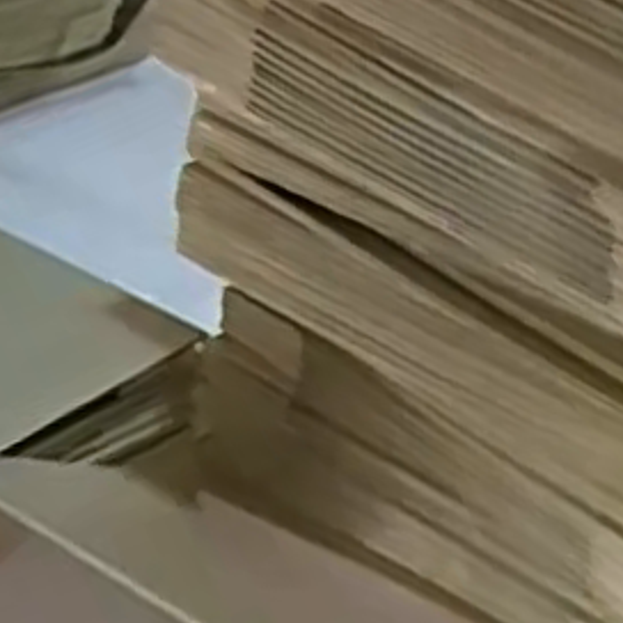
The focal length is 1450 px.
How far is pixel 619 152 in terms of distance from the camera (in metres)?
0.551

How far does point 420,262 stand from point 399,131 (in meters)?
0.062

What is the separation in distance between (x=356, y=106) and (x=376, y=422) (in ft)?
0.560

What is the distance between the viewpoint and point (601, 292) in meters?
0.529

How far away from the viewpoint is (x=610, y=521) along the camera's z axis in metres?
0.609

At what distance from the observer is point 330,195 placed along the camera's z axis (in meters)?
0.641

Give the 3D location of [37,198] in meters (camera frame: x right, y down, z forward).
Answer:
(-0.208, -0.086, 1.091)

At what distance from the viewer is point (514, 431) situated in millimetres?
637

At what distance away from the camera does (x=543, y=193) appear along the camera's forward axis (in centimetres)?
53.2

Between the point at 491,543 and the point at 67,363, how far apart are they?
0.212 m

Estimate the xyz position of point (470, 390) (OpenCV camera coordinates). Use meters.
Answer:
(0.070, 0.034, 0.648)

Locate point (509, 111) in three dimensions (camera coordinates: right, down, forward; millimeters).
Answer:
(78, -80, 576)

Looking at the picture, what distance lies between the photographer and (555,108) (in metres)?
0.569

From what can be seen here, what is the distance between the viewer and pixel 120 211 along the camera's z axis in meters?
1.109

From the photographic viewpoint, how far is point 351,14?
0.614 m
